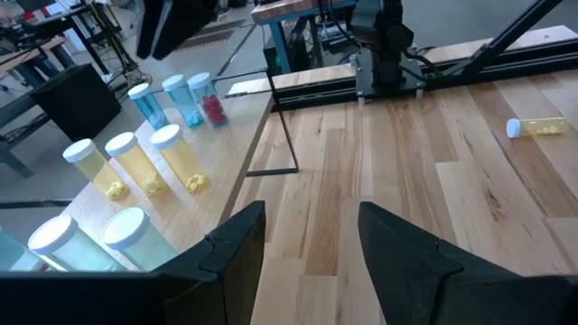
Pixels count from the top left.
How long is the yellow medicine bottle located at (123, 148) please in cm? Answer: 6.4
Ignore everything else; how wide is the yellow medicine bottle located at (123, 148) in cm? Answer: 2.3
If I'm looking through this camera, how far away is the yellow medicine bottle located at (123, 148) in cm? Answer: 25.0
